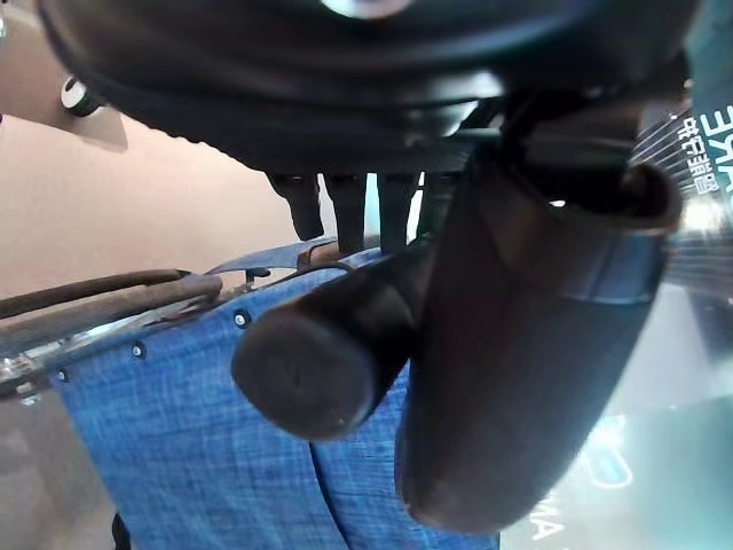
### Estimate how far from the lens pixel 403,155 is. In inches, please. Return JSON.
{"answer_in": 2.8}

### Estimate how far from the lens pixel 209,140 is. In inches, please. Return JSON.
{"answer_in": 2.7}

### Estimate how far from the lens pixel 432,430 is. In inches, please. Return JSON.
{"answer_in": 2.5}

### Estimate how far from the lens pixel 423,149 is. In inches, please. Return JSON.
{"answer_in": 2.7}

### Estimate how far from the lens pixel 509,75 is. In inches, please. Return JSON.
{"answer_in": 1.8}

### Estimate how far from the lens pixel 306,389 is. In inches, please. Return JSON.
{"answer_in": 2.4}

